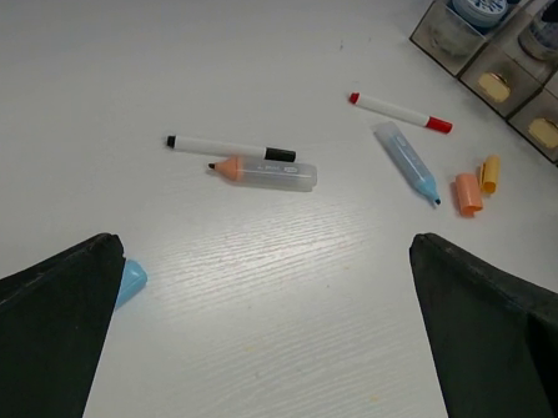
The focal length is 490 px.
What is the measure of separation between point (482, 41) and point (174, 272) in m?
0.421

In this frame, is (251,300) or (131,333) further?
(251,300)

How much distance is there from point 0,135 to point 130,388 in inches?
9.30

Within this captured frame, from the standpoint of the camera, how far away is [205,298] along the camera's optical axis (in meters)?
0.399

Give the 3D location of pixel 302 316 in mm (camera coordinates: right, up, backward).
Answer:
(20, -90, -414)

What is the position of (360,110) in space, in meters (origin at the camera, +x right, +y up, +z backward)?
(0.089, 0.108, -0.531)

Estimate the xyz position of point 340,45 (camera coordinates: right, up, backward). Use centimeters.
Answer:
(7.2, 19.2, -56.5)

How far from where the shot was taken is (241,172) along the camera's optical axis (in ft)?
1.461

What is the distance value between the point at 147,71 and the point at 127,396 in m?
0.296

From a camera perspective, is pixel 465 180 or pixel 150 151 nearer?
pixel 150 151

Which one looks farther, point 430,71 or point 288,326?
point 430,71

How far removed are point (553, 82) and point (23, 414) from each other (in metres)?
0.718

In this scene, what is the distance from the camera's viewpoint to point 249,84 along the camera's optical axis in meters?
0.504

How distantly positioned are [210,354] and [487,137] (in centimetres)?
40.1

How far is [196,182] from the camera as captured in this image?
1.443ft

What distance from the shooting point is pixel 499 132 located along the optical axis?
22.63 inches

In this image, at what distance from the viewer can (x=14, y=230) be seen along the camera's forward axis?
1.248 ft

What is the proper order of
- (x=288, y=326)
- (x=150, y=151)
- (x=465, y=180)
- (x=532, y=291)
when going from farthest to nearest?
(x=465, y=180) > (x=150, y=151) > (x=288, y=326) > (x=532, y=291)

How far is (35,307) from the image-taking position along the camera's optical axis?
10.2cm

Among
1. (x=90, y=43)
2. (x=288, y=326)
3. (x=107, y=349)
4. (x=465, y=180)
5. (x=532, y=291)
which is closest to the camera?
(x=532, y=291)

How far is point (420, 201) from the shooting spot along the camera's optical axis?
1.637ft

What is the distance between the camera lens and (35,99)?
43.2cm

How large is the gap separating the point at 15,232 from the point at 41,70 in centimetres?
16.1
